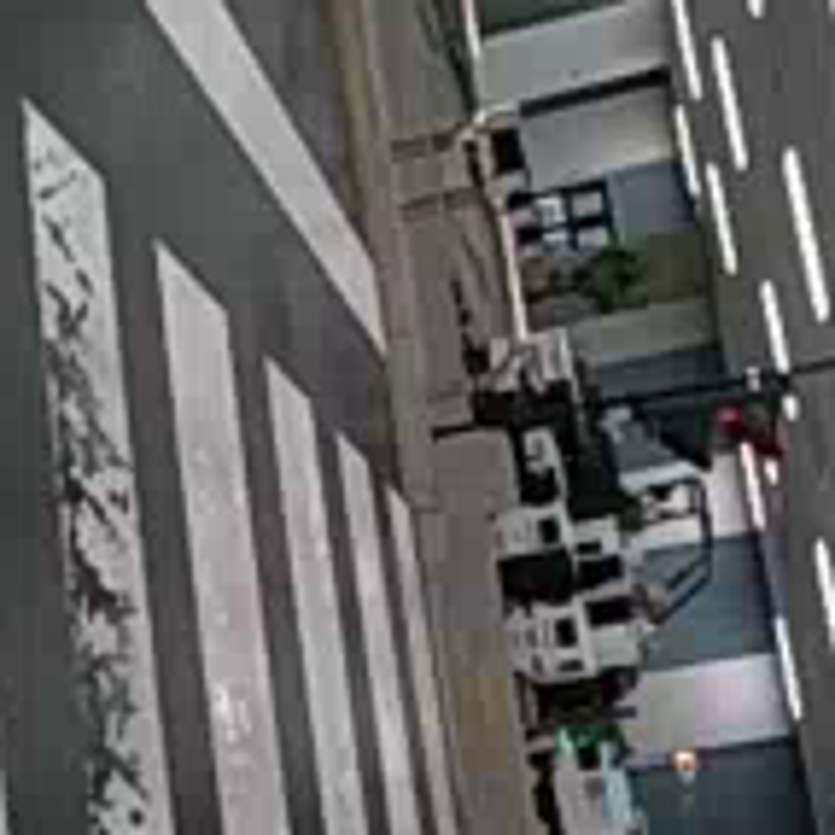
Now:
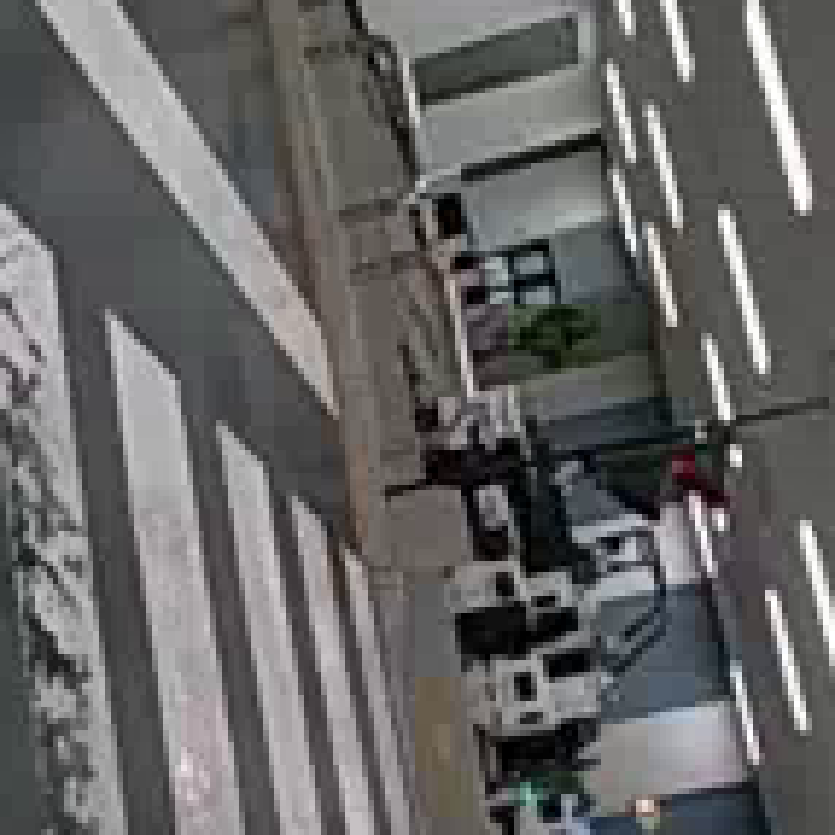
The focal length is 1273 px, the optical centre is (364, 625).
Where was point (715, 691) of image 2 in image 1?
[759, 644]
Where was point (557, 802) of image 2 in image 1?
[595, 750]
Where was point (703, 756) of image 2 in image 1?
[744, 708]
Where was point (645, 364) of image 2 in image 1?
[700, 310]
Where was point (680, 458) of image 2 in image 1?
[731, 406]
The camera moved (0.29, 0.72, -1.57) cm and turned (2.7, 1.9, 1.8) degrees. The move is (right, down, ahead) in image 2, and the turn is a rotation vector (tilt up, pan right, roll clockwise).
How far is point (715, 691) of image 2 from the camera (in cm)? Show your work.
Match in image 1: (759, 644)
Lens distortion: small
Corrected for the turn = (759, 644) rotated by (-2.7, -1.9, -1.8) degrees = (715, 692)
Parallax in y = 692 - 691 = 1 px, too small to triangulate
Estimated depth ≈ 1403.0 cm
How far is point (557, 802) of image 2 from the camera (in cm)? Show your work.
Match in image 1: (595, 750)
Lens distortion: small
Corrected for the turn = (595, 750) rotated by (-2.7, -1.9, -1.8) degrees = (558, 803)
Parallax in x = 558 - 557 = 1 px, too small to triangulate
Estimated depth ≈ 933.5 cm
